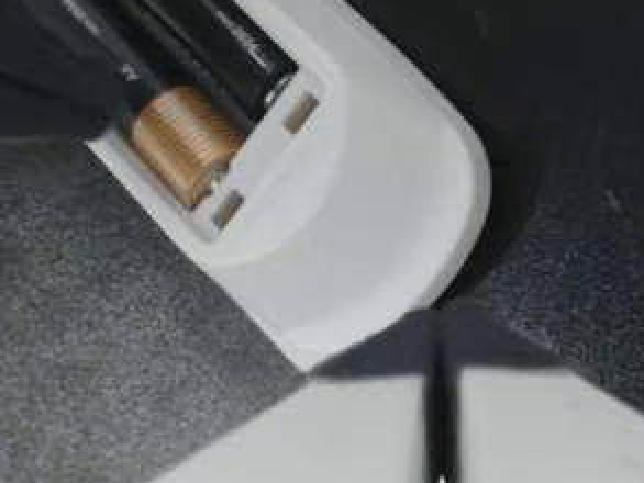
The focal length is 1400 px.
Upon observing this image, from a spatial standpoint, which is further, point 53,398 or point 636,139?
point 53,398

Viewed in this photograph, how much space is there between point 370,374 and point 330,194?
0.381 ft

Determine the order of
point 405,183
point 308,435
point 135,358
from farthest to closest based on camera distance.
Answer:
point 135,358 → point 405,183 → point 308,435

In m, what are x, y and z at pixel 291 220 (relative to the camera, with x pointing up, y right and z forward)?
(0.003, -0.005, 0.219)

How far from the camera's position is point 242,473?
0.081 m

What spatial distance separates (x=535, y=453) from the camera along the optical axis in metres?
0.081

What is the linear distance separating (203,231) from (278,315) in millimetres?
18

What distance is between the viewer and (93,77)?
21.1 centimetres

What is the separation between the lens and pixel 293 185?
21.9 centimetres

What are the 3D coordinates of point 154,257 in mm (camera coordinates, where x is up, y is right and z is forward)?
(-3, -31, 262)

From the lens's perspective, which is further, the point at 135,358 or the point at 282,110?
the point at 135,358

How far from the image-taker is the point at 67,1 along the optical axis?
24.3 cm

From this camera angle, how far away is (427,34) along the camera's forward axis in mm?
236

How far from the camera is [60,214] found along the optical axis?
27.2 cm

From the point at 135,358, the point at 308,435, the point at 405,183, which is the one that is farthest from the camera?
the point at 135,358

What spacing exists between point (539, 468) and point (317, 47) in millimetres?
145

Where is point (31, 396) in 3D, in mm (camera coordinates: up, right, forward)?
(-30, -56, 275)

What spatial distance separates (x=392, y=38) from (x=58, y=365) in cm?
9.1

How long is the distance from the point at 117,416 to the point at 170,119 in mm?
66

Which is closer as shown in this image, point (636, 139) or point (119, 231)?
point (636, 139)

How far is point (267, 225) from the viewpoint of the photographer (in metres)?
0.221

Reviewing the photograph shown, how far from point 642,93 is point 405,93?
0.037 metres

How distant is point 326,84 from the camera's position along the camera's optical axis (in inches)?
8.50
